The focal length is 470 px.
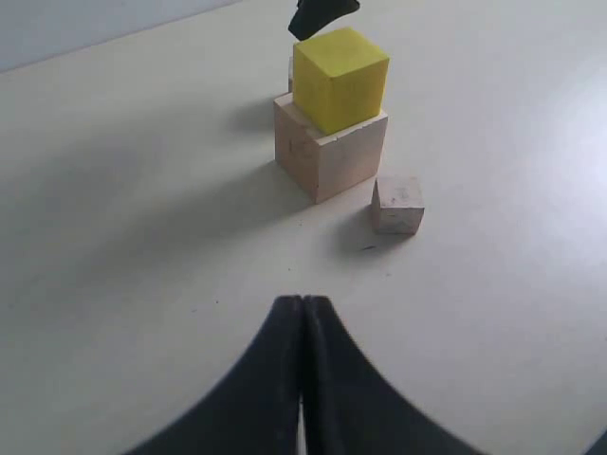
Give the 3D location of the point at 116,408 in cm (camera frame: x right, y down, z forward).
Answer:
(-13.4, 14.6, 34.0)

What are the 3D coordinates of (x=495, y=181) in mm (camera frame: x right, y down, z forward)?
(204, -26, 495)

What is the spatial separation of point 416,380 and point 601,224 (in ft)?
0.843

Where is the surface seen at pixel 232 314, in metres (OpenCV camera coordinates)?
(-0.057, 0.090, 0.390)

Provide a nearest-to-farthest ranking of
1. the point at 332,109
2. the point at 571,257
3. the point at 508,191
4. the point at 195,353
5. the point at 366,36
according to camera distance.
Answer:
1. the point at 195,353
2. the point at 332,109
3. the point at 571,257
4. the point at 508,191
5. the point at 366,36

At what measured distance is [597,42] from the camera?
2.237 feet

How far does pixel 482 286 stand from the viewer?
0.411 meters

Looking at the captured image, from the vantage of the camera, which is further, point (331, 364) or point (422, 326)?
point (422, 326)

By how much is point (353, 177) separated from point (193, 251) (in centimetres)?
17.4

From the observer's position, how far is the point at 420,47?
0.665 meters

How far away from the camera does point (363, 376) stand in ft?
0.263

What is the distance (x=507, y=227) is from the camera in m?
0.454

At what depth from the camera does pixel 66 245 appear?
43.2 centimetres

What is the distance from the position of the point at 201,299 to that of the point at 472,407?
228mm

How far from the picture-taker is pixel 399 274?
1.371ft

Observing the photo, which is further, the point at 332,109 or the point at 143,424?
the point at 332,109

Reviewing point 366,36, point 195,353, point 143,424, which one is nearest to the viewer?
point 143,424

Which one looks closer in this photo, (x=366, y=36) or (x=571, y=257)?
(x=571, y=257)

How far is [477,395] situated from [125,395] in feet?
0.852

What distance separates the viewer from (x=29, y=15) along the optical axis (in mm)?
584

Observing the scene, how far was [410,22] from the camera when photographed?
27.96 inches

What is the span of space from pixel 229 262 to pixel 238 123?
0.195 metres

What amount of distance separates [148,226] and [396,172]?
261 millimetres
